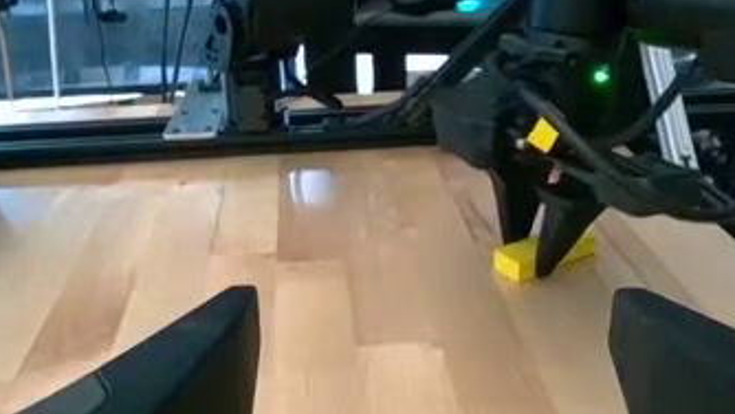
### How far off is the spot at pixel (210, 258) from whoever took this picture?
Maybe 497 mm.

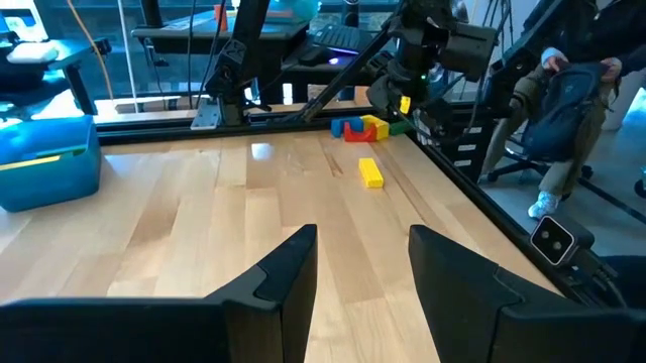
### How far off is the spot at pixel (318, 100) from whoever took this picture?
Maybe 680 mm.

